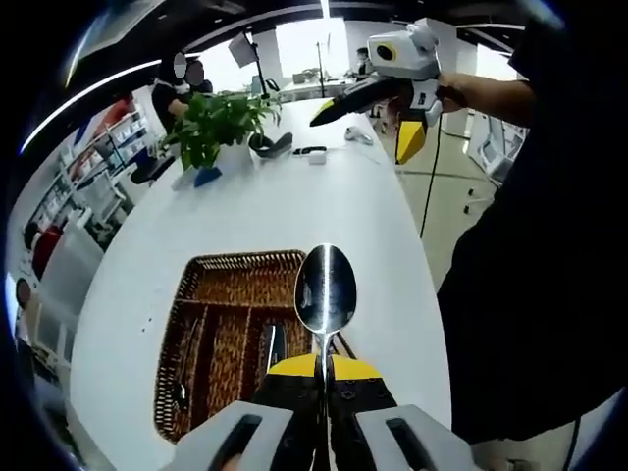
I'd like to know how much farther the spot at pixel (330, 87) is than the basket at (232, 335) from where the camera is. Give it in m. 1.92 meters
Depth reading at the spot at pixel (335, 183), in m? 0.53 meters
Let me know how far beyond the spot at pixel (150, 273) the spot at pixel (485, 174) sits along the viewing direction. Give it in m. 1.37 meters
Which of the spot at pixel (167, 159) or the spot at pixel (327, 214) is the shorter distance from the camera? the spot at pixel (327, 214)
